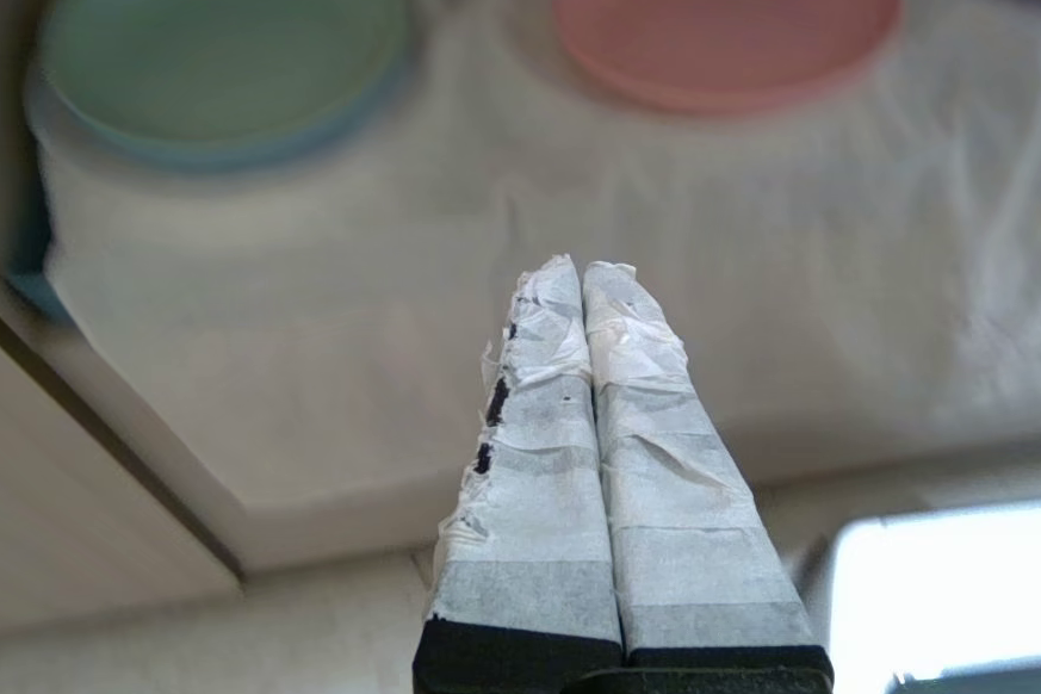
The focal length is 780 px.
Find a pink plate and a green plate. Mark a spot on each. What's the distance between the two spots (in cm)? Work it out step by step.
Pink plate: at (729, 5), depth ≈ 47.6 cm
Green plate: at (224, 29), depth ≈ 47.0 cm
Offset across the image ≈ 30.8 cm
Depth offset = 47.6 - 47.0 = 0.6 cm
Straight-line distance = sqrt(offset across the image^2 + depth offset^2) = sqrt(30.8^2 + 0.6^2) = 30.8 cm
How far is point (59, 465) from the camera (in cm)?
49.8
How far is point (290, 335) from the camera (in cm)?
43.6
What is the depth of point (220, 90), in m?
0.437
